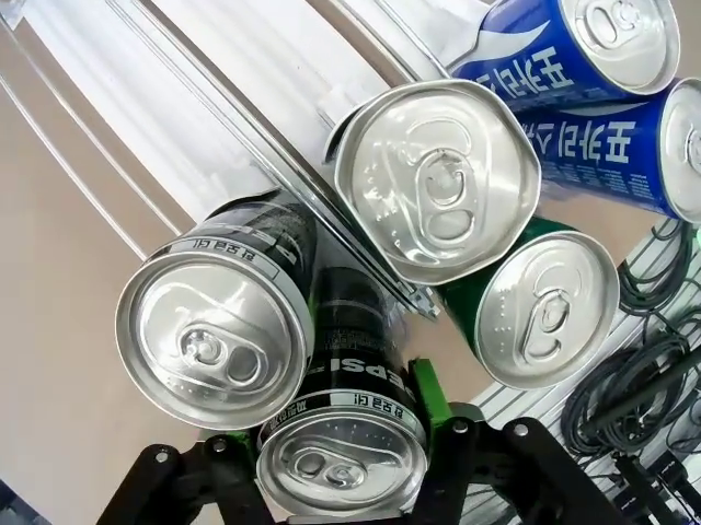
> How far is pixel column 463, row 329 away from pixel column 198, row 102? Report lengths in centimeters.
~19.1 centimeters
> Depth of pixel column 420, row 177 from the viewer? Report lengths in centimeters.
About 9.1 centimeters.
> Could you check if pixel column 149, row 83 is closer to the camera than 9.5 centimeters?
No
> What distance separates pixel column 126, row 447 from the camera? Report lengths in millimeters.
Approximately 285 millimeters.
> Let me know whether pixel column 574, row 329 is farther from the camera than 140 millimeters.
No
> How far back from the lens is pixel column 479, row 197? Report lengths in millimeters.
Roughly 93 millimeters from the viewpoint.
